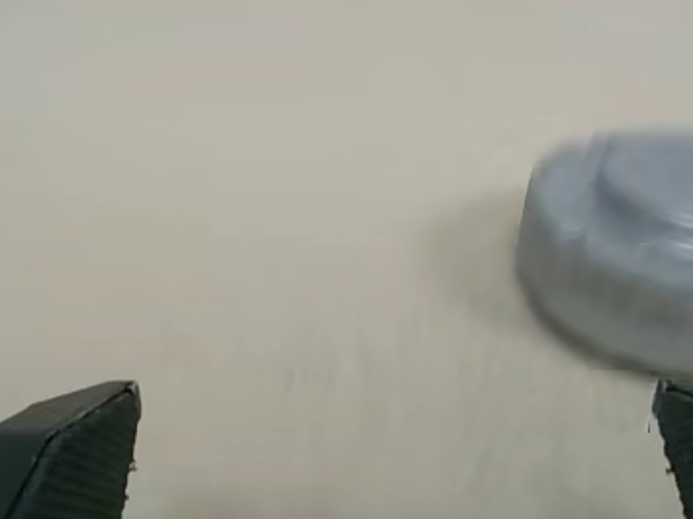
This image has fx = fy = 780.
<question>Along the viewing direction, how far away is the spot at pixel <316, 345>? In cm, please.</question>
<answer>Roughly 20.1 cm.</answer>
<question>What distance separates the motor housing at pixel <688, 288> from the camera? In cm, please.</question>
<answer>Roughly 17.2 cm.</answer>
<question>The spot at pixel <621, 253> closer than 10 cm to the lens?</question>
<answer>No.</answer>
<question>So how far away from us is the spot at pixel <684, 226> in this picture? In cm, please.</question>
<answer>Roughly 18.1 cm.</answer>
